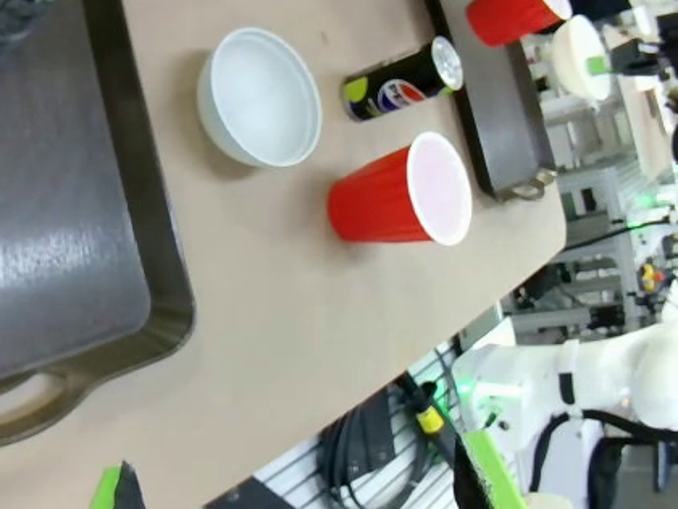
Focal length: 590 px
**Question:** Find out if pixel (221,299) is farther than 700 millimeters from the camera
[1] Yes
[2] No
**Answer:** [2]

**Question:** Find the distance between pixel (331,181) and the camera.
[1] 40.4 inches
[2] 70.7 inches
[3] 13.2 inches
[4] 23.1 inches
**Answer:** [4]

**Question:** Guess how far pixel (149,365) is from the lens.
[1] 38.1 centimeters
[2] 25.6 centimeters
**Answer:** [1]

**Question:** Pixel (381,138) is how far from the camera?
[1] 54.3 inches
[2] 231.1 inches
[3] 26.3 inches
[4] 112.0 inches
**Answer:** [3]

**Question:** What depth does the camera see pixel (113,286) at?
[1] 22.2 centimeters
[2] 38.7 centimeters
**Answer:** [2]

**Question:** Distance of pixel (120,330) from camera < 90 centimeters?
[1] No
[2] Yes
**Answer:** [2]

